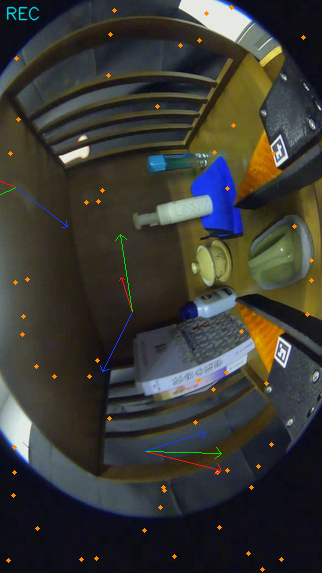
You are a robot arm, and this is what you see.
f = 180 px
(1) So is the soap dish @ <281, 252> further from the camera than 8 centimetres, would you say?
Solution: Yes
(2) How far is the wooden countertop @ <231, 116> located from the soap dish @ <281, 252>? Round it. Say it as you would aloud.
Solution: Twenty-three centimetres
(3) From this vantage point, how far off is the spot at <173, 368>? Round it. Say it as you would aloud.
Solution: Twenty-eight centimetres
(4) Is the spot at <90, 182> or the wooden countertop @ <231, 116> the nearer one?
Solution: The wooden countertop @ <231, 116>
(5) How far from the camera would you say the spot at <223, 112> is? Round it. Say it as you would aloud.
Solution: Eighteen centimetres
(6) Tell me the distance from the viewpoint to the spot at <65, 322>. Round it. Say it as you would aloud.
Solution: Twenty-seven centimetres
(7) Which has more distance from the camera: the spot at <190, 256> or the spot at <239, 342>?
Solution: The spot at <190, 256>
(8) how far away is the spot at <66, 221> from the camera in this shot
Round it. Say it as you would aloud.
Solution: Thirty-three centimetres
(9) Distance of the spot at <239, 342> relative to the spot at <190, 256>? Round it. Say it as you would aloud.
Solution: Twenty-four centimetres
